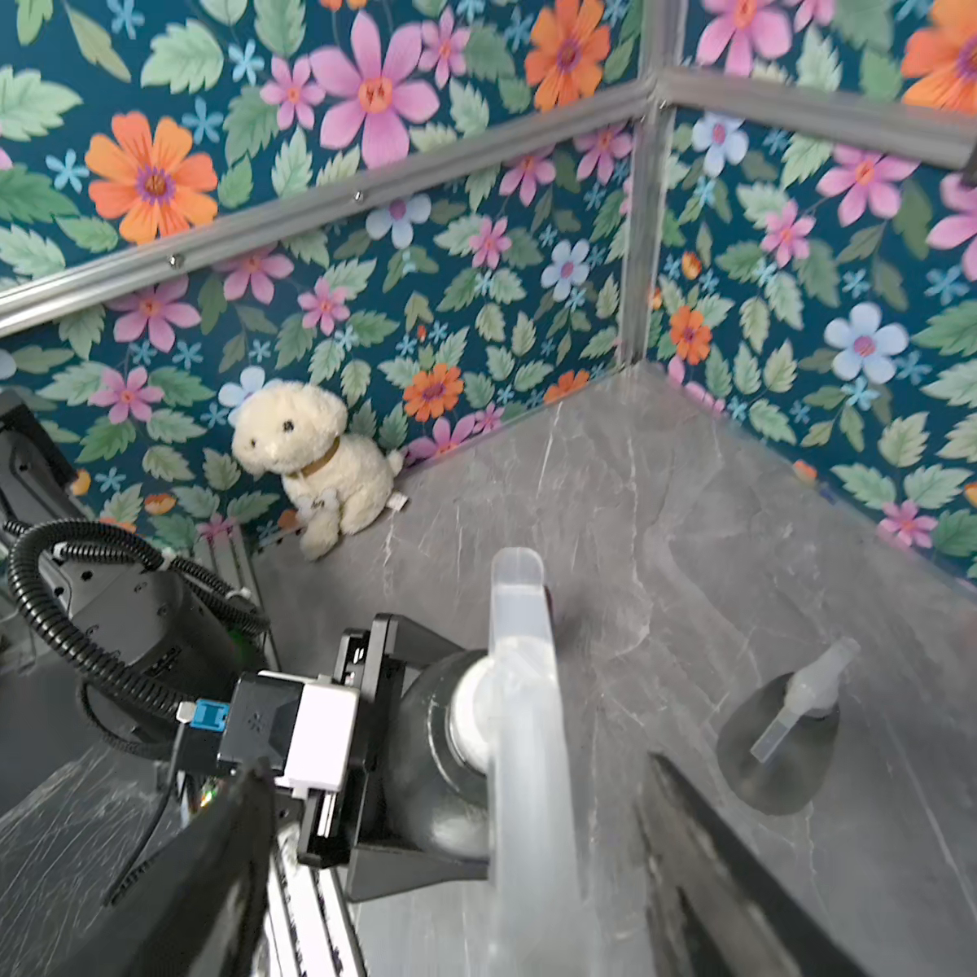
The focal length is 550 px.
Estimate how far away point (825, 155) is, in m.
0.58
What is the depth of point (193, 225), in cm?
58.9
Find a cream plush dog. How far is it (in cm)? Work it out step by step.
Pixel: (290, 422)
Opposite edges: (267, 385), (367, 526)
Span in the image = √((367 − 267)² + (526 − 385)²) = 173 px
Physical span ≈ 22.4 cm
Depth = focal length × physical span / span in the image = 550 × 22.4 / 173 = 71.2 cm
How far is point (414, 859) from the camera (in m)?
0.25
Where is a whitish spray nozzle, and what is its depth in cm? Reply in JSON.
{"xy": [816, 683], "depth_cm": 37.6}
